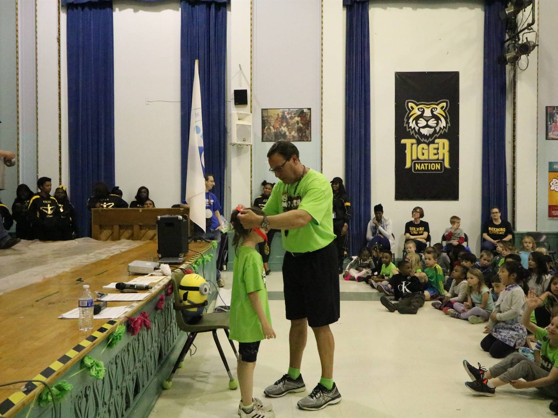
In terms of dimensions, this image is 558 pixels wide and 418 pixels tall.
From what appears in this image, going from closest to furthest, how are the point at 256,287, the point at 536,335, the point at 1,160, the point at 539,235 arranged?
the point at 256,287 < the point at 536,335 < the point at 1,160 < the point at 539,235

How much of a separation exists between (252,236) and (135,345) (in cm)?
83

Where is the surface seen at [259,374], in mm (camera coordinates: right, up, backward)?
(-141, -1168, -3482)

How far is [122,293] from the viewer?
9.02ft

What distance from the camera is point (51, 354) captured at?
5.66 ft

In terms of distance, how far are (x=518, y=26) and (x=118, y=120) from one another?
7.06 meters

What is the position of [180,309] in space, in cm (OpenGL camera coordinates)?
(-61, -63, -307)

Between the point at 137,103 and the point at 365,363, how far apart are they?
6635 millimetres

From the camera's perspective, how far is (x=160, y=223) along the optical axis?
4090 mm

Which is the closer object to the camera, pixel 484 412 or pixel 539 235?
pixel 484 412

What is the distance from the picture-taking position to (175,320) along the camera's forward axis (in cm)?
367

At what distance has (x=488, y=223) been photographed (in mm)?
8371

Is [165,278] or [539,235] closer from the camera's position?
[165,278]

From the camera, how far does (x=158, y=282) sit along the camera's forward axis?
3058 millimetres

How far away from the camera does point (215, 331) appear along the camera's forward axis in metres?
3.20

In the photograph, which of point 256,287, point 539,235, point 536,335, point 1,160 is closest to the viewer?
point 256,287

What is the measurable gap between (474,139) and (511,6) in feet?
7.16

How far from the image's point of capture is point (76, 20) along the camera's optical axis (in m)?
8.56

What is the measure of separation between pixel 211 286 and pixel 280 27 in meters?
4.94

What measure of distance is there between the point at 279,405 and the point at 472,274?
290cm

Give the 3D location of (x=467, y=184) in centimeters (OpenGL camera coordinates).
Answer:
(329, 42, -873)

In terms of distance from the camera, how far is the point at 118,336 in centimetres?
210

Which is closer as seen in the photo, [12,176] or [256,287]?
[256,287]
